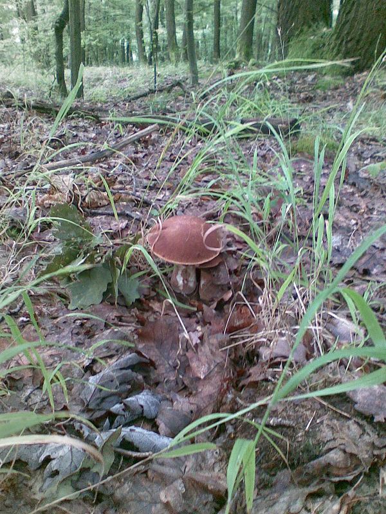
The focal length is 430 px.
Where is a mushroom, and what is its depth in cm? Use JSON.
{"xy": [184, 247], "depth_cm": 57.4}
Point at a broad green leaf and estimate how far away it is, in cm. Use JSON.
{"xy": [89, 287], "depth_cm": 55.7}
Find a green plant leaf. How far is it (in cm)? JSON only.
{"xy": [236, 464], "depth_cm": 33.3}
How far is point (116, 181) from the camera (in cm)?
81.0
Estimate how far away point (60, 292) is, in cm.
57.0
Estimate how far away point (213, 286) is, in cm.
60.3
